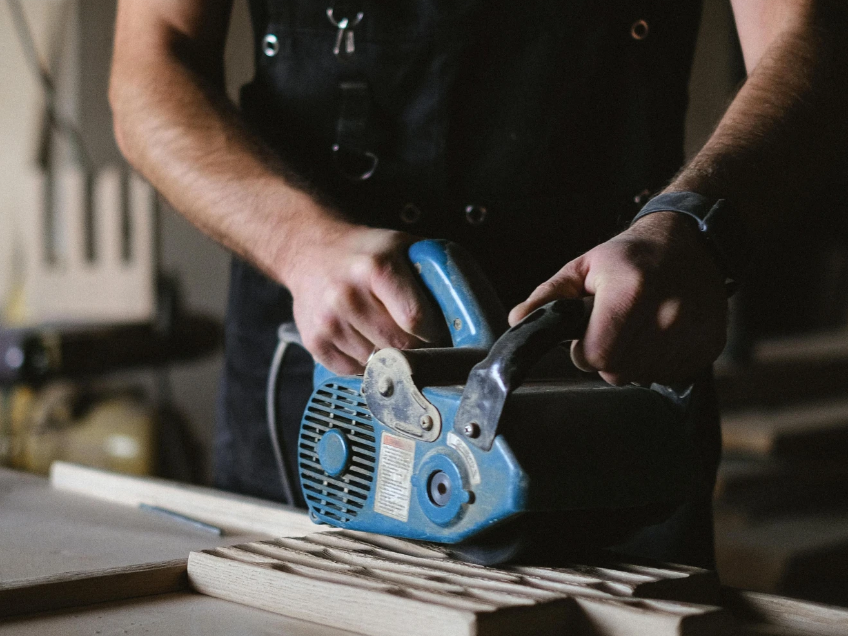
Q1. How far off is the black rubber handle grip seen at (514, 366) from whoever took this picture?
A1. I'd say 131.9 cm.

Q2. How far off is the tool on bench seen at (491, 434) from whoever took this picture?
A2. I'd say 132.8 cm.

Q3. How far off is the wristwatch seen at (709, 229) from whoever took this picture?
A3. I'd say 143.4 cm.

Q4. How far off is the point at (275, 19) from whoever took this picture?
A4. I'd say 177.9 cm.

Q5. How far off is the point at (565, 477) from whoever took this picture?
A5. I'd say 133.1 cm.

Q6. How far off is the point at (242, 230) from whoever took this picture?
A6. I'd say 164.8 cm.

